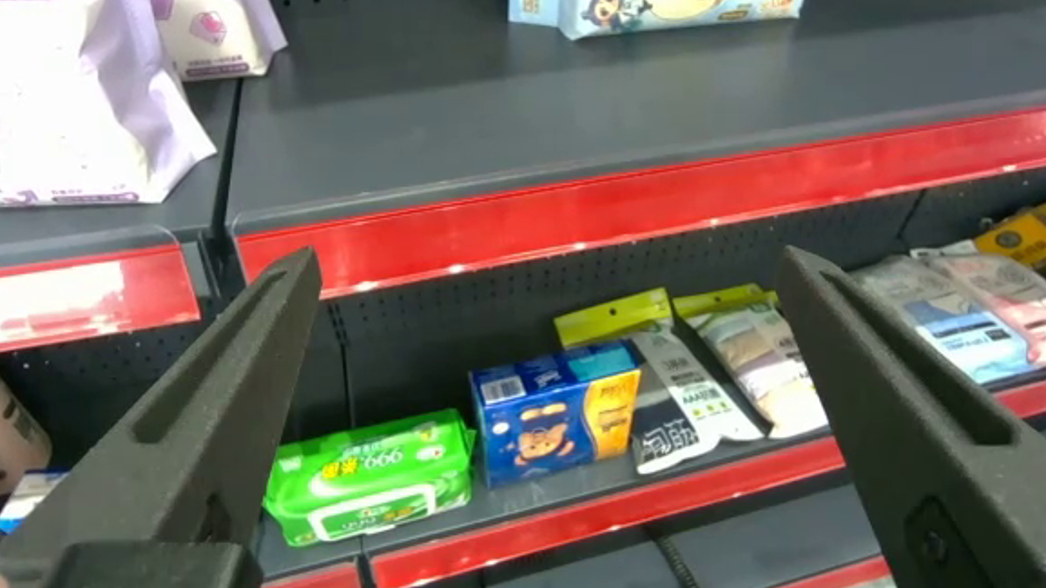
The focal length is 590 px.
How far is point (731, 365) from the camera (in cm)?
73.0
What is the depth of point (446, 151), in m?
0.341
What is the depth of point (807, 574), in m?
0.944
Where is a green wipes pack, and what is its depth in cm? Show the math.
Pixel: (365, 480)
Edge pixels: (360, 428), (382, 531)
Apparent span = √((382 − 360)² + (531 − 428)²) = 105 px
Real span ≈ 10.6 cm
Depth = focal length × real span / apparent span = 590 × 10.6 / 105 = 59.6 cm
